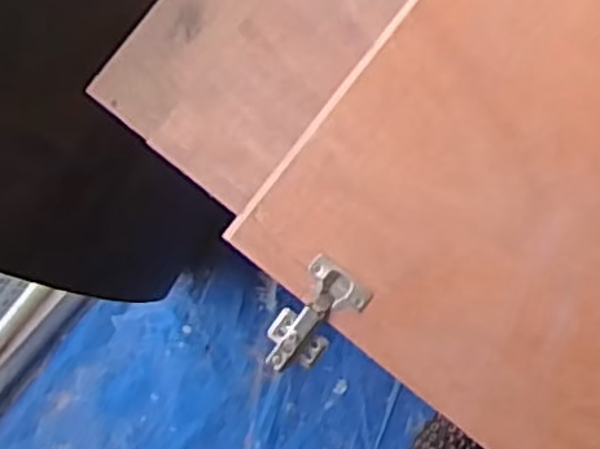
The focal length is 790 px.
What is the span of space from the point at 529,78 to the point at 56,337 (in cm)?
105.9

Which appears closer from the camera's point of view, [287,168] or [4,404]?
[287,168]

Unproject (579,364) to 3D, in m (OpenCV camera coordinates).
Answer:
(0.243, 0.121, 0.660)

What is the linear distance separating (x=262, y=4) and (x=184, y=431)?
862 millimetres

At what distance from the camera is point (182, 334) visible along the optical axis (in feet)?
4.711

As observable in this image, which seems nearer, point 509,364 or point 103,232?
point 509,364

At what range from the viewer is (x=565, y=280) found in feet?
2.214

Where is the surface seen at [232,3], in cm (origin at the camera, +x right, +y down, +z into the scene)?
(-6.4, -21.7, 80.7)

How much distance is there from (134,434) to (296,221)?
0.850 m

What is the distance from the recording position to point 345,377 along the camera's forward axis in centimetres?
134.8

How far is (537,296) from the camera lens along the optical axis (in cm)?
67.9

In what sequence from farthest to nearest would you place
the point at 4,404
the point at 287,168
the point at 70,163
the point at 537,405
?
the point at 4,404 > the point at 70,163 > the point at 287,168 > the point at 537,405

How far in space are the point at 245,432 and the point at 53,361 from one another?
0.378 metres

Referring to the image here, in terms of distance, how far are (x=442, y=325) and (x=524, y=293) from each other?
78 millimetres

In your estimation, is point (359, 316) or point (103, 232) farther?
point (103, 232)

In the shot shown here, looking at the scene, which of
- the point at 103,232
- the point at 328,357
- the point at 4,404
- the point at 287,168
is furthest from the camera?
the point at 4,404

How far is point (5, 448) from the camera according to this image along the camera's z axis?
150.5cm

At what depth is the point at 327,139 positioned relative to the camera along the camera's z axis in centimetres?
74.3

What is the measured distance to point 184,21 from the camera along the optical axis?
0.819m

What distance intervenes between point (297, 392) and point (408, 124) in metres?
0.746

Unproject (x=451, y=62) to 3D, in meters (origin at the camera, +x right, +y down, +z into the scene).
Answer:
(0.141, -0.149, 0.730)

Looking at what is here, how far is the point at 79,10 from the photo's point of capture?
0.848m

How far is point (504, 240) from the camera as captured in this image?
69.4 cm
